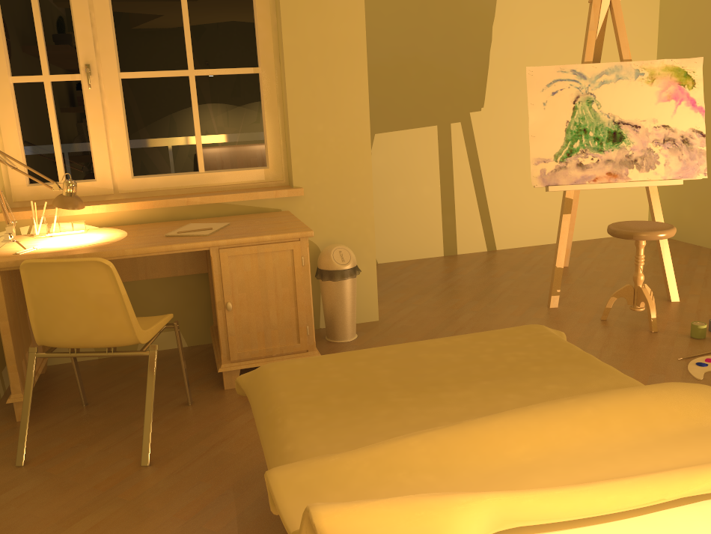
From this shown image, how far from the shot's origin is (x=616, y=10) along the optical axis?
396 centimetres

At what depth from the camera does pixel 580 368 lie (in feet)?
6.91

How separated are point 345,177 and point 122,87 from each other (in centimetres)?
128

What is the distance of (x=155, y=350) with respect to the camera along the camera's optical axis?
2588 millimetres

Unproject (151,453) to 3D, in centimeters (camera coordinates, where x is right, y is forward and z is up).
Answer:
(-79, 258, -72)

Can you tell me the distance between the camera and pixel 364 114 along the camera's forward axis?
146 inches

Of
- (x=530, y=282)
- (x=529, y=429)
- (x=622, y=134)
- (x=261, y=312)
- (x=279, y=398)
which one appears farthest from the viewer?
(x=530, y=282)

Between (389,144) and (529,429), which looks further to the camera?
(389,144)

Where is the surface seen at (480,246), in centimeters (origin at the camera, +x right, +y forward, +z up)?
(106, 564, 18)

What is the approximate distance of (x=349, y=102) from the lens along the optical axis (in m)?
3.67

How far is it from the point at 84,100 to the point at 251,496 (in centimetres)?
229

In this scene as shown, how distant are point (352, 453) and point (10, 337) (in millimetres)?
1935

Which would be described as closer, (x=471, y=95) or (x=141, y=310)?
(x=141, y=310)

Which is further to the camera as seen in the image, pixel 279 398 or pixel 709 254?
pixel 709 254

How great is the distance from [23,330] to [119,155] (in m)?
1.05

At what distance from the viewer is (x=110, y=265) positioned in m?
2.41

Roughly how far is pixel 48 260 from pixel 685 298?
360cm

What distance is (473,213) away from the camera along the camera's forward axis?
5.56 metres

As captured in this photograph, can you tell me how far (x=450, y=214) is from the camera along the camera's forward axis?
550 cm

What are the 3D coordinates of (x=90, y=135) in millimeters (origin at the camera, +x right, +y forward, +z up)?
(-1392, 3480, 691)

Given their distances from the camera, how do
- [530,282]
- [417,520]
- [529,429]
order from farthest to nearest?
[530,282], [529,429], [417,520]

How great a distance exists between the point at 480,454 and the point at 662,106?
316 cm

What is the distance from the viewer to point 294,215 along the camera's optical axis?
3729 mm
